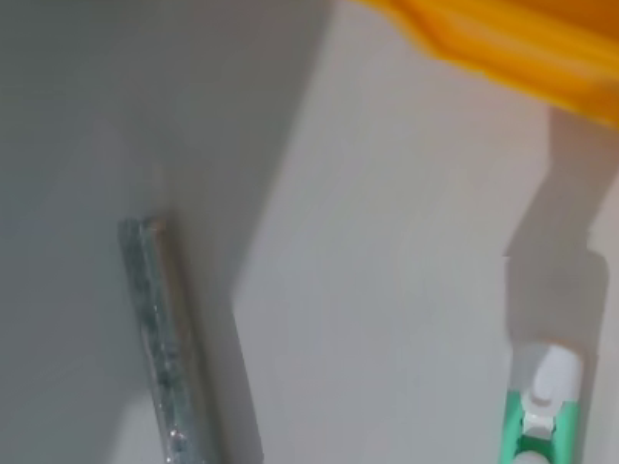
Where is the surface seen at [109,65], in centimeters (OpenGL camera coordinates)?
(-5.5, 4.6, -25.6)

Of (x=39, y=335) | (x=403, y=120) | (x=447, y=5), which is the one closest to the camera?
(x=447, y=5)

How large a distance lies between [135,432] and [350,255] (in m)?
0.075

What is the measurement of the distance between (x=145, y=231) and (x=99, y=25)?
0.203 feet

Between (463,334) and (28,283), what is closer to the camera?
(463,334)

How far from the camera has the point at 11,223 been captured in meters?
0.263

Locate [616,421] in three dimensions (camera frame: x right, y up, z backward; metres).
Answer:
(0.069, -0.043, -0.211)

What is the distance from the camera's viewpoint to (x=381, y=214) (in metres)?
0.230

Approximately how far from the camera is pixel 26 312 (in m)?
0.260

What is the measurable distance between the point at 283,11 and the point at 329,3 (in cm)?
1.2

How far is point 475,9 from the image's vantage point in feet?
0.546

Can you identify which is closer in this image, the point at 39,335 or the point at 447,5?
the point at 447,5

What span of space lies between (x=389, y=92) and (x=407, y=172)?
0.021m

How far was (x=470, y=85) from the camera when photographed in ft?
0.740

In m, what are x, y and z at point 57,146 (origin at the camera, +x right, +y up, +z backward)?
(-0.070, 0.024, -0.260)

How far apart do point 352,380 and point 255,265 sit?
0.127 feet

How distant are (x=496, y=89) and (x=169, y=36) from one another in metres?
0.089

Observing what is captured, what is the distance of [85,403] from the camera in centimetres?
25.2

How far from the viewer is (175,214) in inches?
9.74

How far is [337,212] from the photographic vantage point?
0.234 m

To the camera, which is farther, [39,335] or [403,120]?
[39,335]

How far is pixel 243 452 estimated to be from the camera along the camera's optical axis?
0.238m

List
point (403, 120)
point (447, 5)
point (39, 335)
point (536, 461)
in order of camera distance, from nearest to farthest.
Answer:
point (447, 5) < point (536, 461) < point (403, 120) < point (39, 335)
